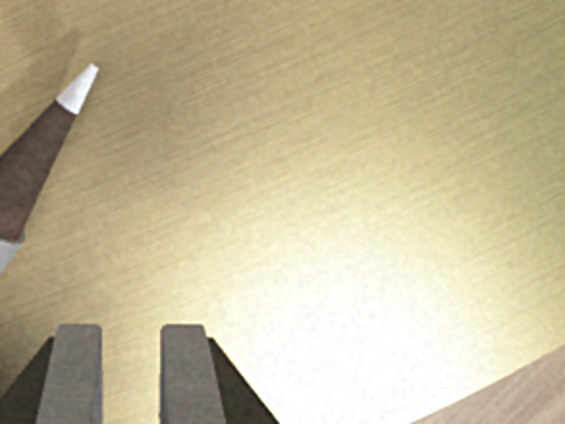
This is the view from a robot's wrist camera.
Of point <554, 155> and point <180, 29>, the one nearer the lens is point <180, 29>.
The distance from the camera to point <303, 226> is 0.16 m.
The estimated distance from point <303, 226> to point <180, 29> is 0.05 m.
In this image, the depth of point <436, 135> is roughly 0.16 m.
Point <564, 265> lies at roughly 0.18 m from the camera.
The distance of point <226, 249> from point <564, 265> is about 0.09 m.
